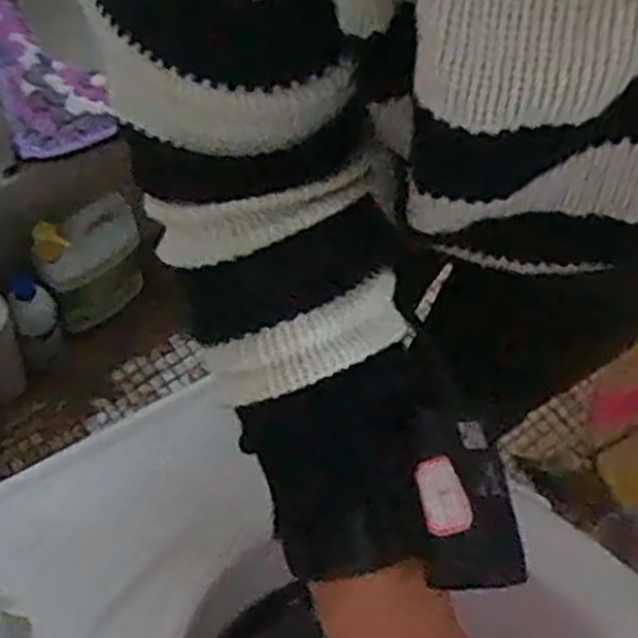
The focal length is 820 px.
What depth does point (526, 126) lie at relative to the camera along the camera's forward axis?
25.0 centimetres

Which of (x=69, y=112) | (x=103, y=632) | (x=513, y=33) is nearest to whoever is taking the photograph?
(x=513, y=33)

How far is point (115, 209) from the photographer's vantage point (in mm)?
1125

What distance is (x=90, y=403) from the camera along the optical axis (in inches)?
47.70

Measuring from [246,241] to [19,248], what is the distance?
2.587 ft

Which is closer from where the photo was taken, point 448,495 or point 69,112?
point 448,495

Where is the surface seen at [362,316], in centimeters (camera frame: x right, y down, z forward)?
(1.7, 0.0, 33.7)

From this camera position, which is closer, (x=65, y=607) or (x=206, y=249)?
(x=206, y=249)

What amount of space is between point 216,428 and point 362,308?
19.9cm

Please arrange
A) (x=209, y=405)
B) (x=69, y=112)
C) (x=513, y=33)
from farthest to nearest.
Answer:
(x=69, y=112), (x=209, y=405), (x=513, y=33)

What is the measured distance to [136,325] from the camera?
1.243 m

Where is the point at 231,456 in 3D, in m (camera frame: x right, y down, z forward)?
(-0.055, 0.085, 0.502)

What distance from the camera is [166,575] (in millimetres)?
469

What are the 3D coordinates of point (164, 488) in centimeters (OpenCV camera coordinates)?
(-9.5, 10.4, 49.0)

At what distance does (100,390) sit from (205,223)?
0.961 meters

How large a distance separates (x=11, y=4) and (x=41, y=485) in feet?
2.353

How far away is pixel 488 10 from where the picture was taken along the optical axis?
229 mm

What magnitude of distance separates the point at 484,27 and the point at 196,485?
338mm

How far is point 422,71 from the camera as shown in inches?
9.58

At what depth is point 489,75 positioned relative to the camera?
0.240 metres

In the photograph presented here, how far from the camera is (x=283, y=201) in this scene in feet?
1.033

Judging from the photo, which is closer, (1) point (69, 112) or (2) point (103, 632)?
(2) point (103, 632)

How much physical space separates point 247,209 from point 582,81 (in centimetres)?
12.2
